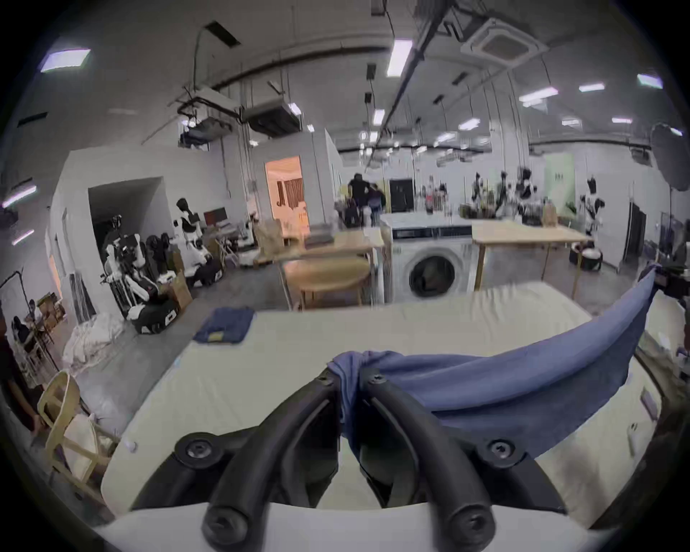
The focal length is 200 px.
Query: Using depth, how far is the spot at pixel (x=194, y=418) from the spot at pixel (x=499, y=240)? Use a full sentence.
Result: The distance of the spot at pixel (x=194, y=418) from the spot at pixel (x=499, y=240) is about 182 cm.
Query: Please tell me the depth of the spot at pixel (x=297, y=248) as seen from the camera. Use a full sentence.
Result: The range from the camera to the spot at pixel (x=297, y=248) is 148 cm.
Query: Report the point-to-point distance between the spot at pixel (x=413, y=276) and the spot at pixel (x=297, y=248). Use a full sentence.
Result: distance from the spot at pixel (x=413, y=276) to the spot at pixel (x=297, y=248) is roughly 85 cm
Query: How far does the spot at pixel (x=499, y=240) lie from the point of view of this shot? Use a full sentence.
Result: In camera coordinates, the spot at pixel (x=499, y=240) has a depth of 115 cm.
